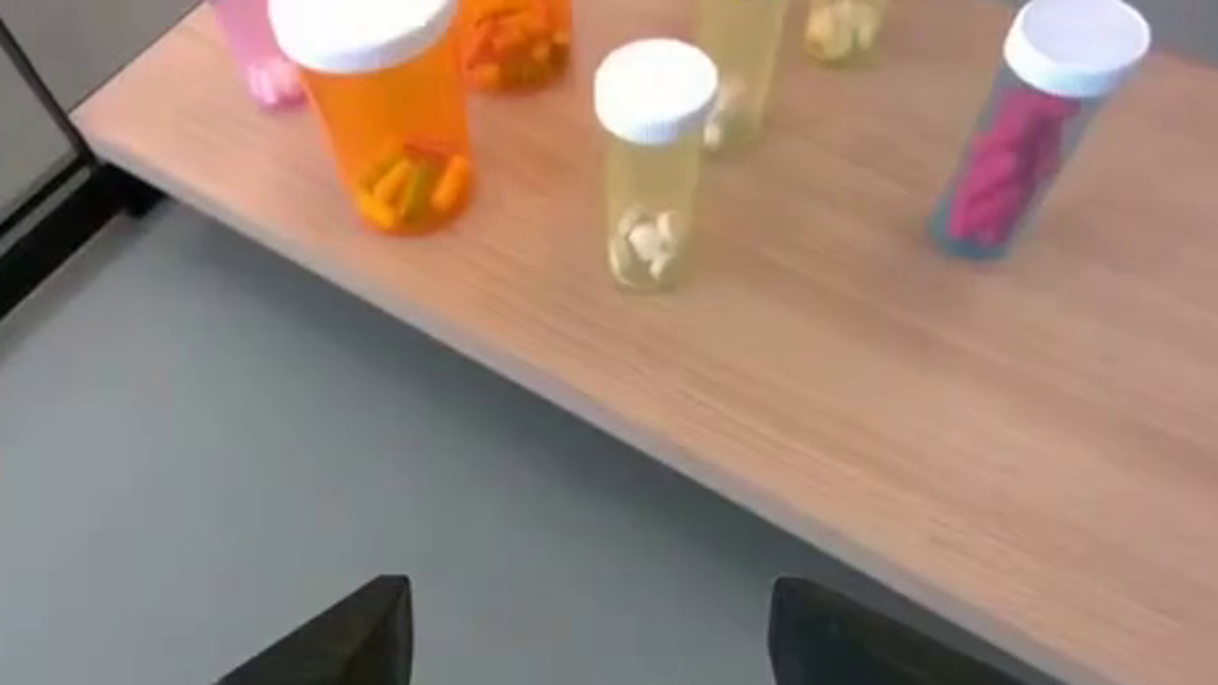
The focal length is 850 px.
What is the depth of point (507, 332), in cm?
23.1
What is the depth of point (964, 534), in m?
0.192
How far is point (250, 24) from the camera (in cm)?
25.8
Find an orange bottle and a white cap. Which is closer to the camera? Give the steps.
Orange bottle: at (494, 32), depth ≈ 25.5 cm
White cap: at (657, 77), depth ≈ 18.3 cm
Compare the depths: 18.3 < 25.5
Closer to the camera: white cap
